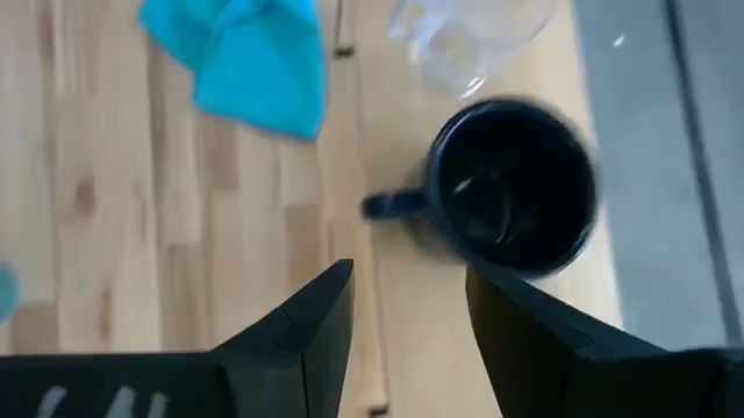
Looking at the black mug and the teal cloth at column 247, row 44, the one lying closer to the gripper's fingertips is the black mug.
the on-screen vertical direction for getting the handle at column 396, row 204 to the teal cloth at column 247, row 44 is up
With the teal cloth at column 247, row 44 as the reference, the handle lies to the right in the picture.
